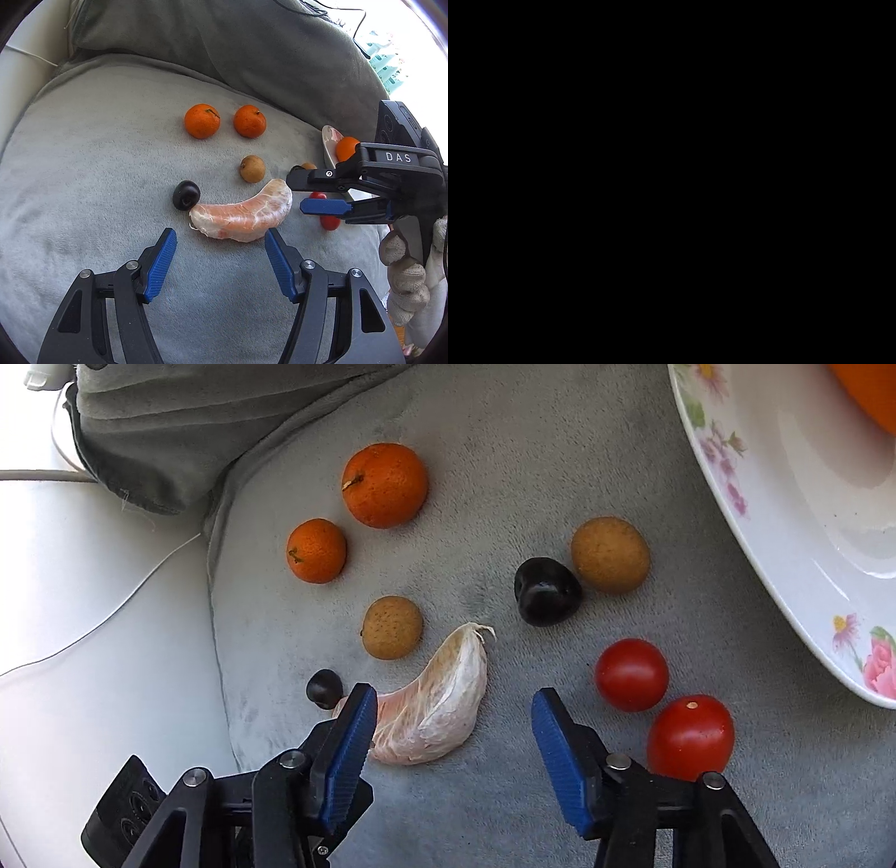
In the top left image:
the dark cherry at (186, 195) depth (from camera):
12.9 centimetres
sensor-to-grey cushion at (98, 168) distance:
12.1 centimetres
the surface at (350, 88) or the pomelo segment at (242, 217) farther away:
the surface at (350, 88)
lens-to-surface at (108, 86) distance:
15.6 centimetres
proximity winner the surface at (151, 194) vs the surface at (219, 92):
the surface at (151, 194)
